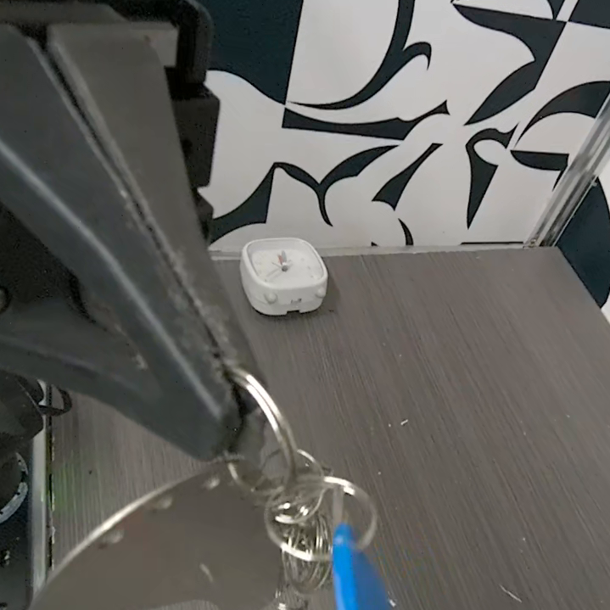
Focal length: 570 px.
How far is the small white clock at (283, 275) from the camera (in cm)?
64.1
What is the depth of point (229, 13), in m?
0.56
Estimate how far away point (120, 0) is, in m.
0.14
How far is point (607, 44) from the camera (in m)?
0.74
